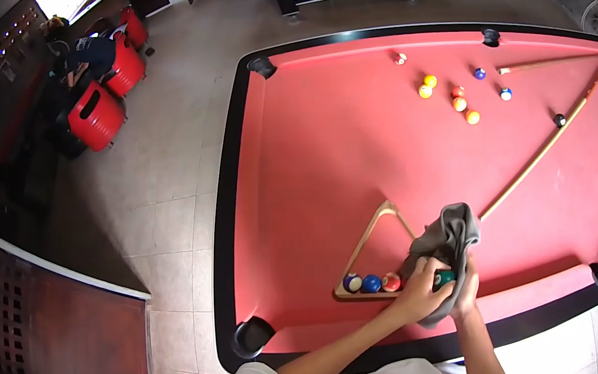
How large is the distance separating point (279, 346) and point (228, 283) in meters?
0.218

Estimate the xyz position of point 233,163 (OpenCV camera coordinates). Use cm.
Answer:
(-20.9, -7.3, 90.6)

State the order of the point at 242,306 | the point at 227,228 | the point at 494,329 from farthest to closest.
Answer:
the point at 227,228 > the point at 242,306 > the point at 494,329

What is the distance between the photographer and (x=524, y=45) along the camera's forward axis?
2.656 feet

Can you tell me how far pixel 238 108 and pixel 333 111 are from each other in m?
0.347

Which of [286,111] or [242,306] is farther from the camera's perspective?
[286,111]

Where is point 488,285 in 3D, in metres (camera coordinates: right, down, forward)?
(0.467, 0.254, 0.590)

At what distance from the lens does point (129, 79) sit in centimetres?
266.9

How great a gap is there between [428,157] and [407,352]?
0.540 metres

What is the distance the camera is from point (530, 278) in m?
0.544

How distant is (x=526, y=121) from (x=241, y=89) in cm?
103.5

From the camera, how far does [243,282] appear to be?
0.745m

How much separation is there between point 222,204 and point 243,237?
0.424 ft

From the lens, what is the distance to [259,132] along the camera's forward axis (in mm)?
950

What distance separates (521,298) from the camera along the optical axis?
0.512m

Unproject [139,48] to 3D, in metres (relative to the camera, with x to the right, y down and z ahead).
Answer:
(-2.015, -1.636, 2.864)

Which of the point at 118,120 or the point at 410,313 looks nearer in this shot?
the point at 410,313

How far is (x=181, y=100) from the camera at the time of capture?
2413 mm

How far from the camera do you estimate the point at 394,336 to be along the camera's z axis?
558mm

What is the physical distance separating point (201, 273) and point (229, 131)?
1.027 m

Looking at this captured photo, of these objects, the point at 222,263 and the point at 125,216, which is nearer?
the point at 222,263

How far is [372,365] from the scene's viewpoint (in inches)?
20.60

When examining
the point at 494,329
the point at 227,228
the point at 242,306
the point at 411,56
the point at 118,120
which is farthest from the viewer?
the point at 118,120
